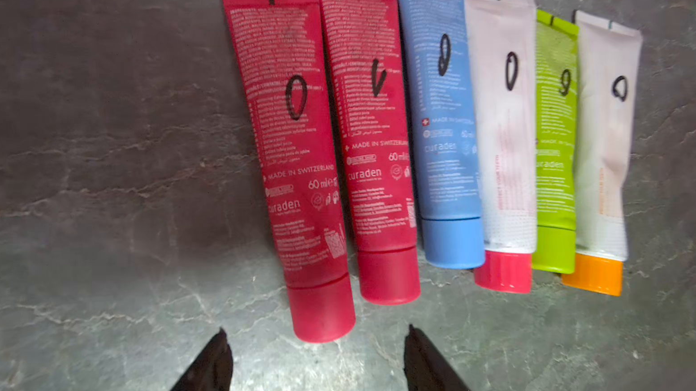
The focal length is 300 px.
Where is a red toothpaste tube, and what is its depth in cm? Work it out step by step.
Location: (274, 23)
Opposite edges: (261, 171), (335, 155)
Size in pixels = sqrt((335 - 261)^2 + (171 - 155)^2) = 76 px
Actual size ≈ 3.4 cm
Distance from the camera = focal length * actual size / size in pixels = 300 * 3.4 / 76 = 13.4 cm
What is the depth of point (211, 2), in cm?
14.1
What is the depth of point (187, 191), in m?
0.137
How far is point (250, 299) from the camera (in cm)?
14.4
